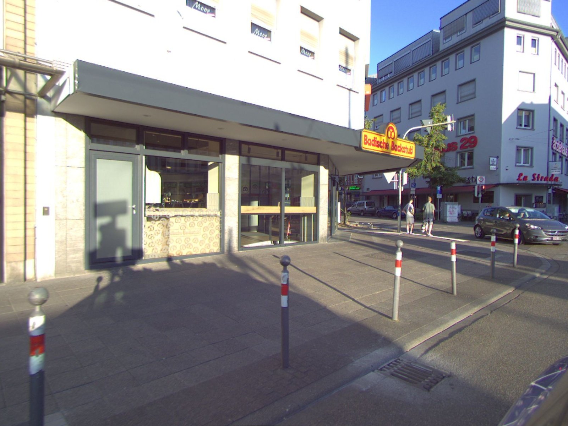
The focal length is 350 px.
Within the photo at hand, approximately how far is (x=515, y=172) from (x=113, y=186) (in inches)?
1318

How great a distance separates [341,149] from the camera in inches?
405

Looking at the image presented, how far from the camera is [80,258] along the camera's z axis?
611cm

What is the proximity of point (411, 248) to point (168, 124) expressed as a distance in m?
7.83

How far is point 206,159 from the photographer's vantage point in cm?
796

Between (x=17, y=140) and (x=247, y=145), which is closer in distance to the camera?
(x=17, y=140)

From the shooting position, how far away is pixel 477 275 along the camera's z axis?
7.59 meters

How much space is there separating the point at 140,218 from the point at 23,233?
1989mm

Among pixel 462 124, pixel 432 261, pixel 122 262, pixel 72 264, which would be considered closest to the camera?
pixel 72 264

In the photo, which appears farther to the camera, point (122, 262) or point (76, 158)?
point (122, 262)

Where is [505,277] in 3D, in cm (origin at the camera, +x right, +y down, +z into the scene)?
(445, 124, 747)

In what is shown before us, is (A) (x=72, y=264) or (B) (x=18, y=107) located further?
(A) (x=72, y=264)

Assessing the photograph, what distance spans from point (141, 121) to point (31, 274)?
129 inches

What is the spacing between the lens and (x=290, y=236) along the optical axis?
516 inches

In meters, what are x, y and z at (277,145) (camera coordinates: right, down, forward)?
(-0.19, -1.75, 9.43)

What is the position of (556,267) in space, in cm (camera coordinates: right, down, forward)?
(652, 125, 896)

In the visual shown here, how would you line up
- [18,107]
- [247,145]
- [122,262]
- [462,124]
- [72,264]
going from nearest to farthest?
[18,107], [72,264], [122,262], [247,145], [462,124]

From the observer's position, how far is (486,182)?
31.9 meters

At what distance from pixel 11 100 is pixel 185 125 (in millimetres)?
2908

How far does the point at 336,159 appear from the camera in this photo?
41.7ft

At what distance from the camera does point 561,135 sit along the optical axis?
35447mm

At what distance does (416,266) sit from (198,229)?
16.4 feet

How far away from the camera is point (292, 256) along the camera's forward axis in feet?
27.7
